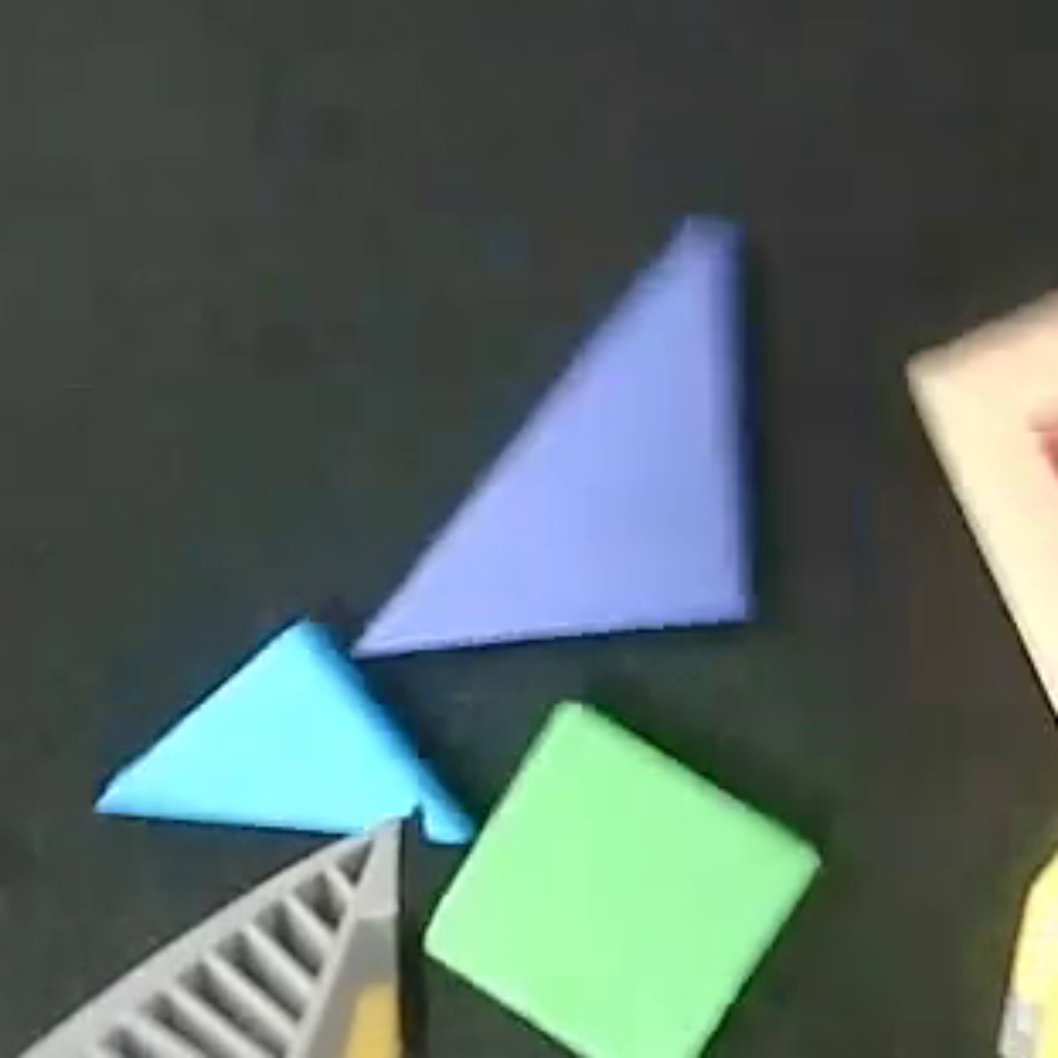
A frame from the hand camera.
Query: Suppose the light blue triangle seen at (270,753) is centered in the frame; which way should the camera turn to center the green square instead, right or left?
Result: right
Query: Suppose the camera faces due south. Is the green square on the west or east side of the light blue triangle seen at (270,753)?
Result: west
